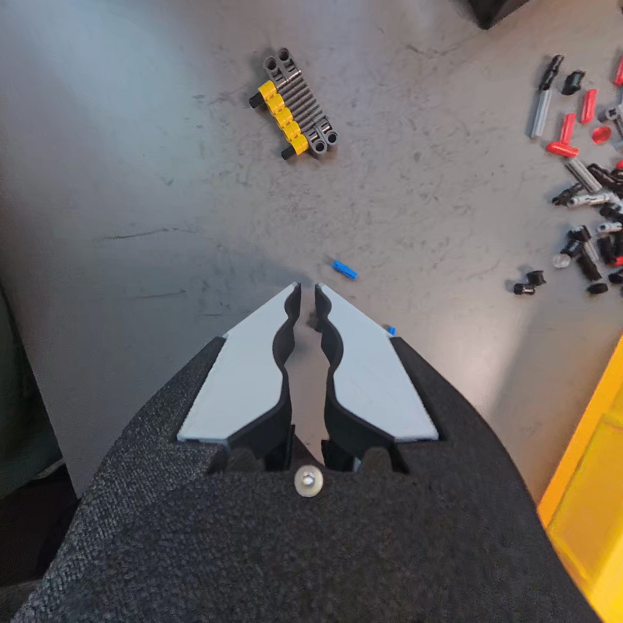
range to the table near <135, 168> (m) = 0.151
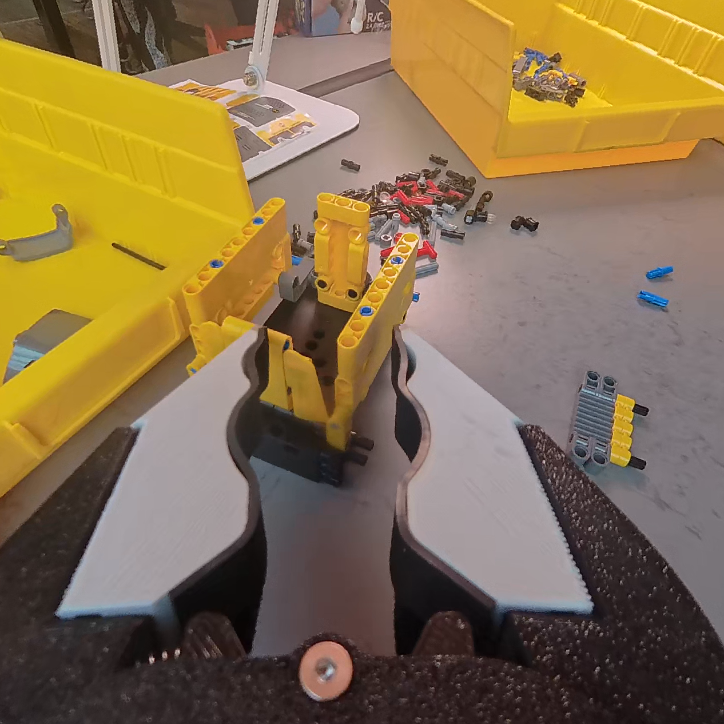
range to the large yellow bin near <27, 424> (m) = 0.158
